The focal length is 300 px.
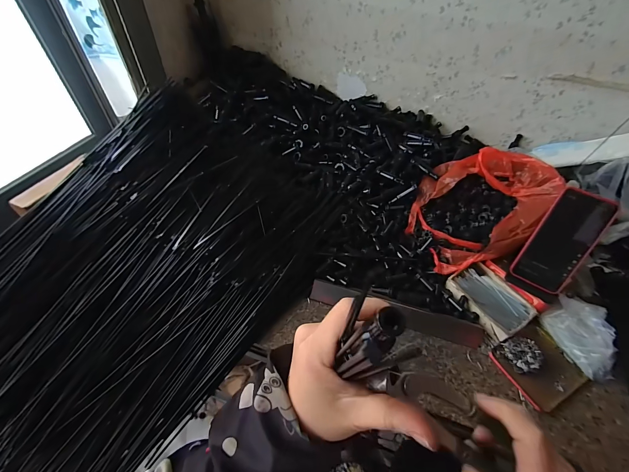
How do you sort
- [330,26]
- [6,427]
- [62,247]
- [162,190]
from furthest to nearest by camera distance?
[330,26], [162,190], [62,247], [6,427]

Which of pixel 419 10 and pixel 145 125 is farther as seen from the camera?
pixel 419 10

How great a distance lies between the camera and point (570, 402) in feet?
1.475

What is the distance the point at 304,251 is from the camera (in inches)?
21.49

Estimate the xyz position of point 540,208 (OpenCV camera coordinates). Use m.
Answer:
(0.422, -0.050, 0.554)

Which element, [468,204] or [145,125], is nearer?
[145,125]

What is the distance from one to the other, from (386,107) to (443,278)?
498mm

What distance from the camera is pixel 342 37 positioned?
72.7cm

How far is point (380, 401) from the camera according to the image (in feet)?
0.579

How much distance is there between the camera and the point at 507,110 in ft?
2.388

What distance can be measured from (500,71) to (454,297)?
52.9cm

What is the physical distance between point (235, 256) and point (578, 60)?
2.602ft

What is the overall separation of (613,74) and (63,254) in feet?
3.477

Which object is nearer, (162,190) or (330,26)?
(162,190)

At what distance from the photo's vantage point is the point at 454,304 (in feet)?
1.681

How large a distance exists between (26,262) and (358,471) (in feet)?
3.613

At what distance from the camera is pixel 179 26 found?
72.8 cm

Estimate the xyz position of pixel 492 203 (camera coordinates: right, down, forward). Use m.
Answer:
(0.371, -0.067, 0.621)

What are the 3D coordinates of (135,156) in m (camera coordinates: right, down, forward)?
(-0.313, -0.139, 0.519)

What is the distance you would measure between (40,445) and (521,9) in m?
1.028

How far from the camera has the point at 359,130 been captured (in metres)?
0.751

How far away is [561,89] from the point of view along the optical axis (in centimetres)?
65.8

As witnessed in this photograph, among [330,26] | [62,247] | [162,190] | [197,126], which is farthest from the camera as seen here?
[330,26]
